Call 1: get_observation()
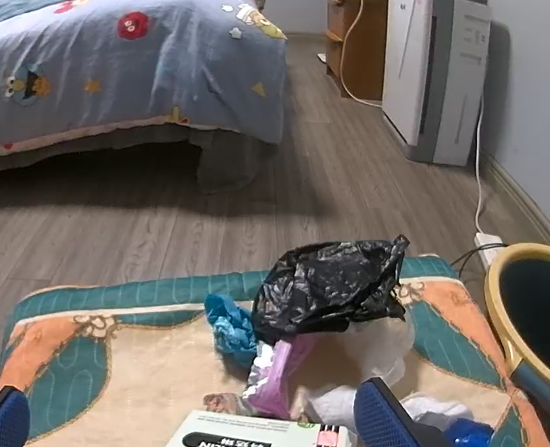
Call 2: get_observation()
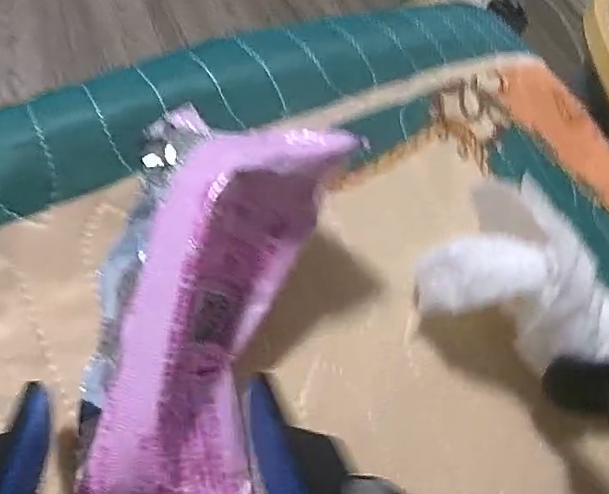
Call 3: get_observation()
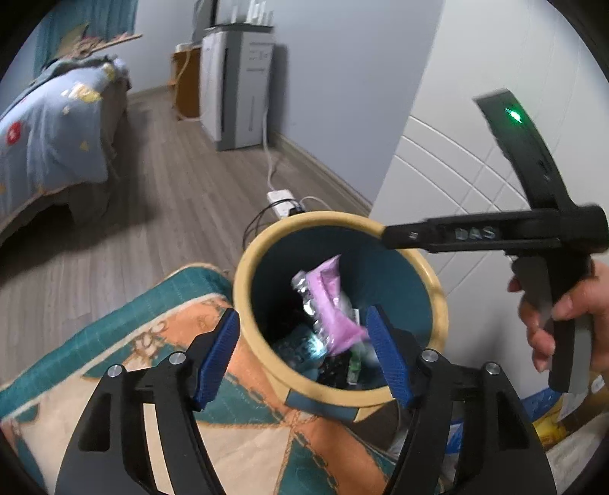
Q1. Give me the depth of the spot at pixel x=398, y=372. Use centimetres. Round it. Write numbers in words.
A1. seven centimetres

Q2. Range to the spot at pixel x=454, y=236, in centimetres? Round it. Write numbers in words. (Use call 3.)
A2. eleven centimetres

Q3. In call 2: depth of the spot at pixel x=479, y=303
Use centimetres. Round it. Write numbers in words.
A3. fourteen centimetres

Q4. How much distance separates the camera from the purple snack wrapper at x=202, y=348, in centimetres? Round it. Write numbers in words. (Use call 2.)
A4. twelve centimetres

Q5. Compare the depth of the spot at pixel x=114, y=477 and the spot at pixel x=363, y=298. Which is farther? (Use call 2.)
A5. the spot at pixel x=363, y=298

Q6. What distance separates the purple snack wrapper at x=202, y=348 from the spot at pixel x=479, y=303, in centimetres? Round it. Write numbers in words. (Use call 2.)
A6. eight centimetres

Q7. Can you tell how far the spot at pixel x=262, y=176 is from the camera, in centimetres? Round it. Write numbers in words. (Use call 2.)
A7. twelve centimetres

